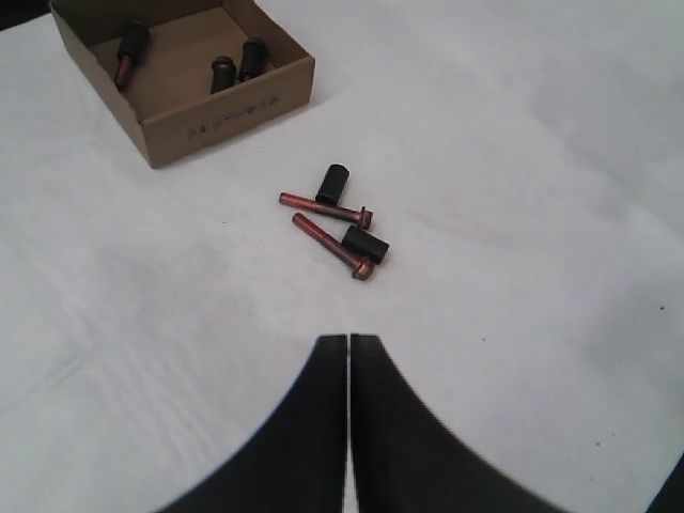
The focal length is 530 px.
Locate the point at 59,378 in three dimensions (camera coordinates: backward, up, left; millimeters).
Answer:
(-327, -89, 174)

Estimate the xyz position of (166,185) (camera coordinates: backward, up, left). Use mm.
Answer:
(-407, 37, 136)

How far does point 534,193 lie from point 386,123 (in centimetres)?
14.5

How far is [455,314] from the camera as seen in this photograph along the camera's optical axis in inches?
15.48

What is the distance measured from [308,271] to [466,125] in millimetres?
216

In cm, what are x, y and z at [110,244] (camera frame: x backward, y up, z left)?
(-37.6, -0.7, 16.4)

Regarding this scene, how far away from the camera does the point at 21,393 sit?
0.320m

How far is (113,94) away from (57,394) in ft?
0.693

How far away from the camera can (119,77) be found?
435 mm

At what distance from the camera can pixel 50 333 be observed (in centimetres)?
33.9

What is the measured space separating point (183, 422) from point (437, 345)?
177mm

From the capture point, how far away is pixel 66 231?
1.231 feet

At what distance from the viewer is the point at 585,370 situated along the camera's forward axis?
1.269 feet

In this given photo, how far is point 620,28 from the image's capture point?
0.606 m

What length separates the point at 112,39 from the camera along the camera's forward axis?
467 mm

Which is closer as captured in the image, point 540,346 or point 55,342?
point 55,342

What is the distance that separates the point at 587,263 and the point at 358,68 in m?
0.269

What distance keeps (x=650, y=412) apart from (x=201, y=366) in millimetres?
314

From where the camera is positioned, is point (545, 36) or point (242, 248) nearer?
point (242, 248)

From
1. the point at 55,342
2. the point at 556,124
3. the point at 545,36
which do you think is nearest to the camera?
the point at 55,342

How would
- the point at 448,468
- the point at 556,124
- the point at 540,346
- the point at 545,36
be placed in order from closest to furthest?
the point at 448,468
the point at 540,346
the point at 556,124
the point at 545,36

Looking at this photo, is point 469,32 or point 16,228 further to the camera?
point 469,32

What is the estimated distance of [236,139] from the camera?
440 mm
